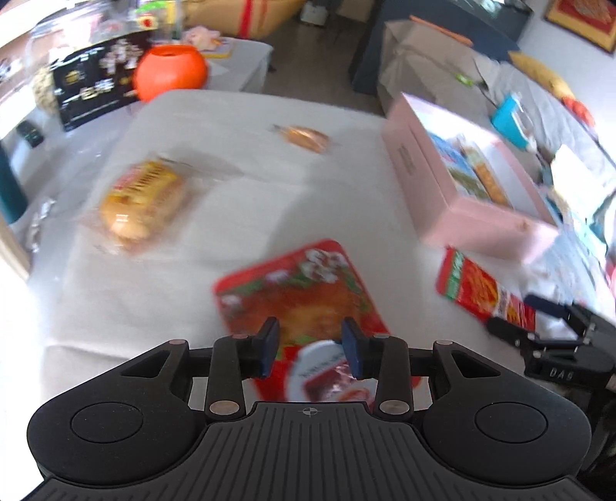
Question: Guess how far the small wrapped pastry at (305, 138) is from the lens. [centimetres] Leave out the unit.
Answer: 29.4

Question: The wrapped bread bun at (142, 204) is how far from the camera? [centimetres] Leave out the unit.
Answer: 16.8

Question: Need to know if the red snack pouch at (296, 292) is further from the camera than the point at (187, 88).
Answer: no

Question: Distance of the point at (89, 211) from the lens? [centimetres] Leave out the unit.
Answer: 19.5

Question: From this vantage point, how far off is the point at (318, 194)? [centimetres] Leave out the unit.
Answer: 26.4

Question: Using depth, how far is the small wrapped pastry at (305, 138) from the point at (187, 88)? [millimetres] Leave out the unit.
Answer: 322

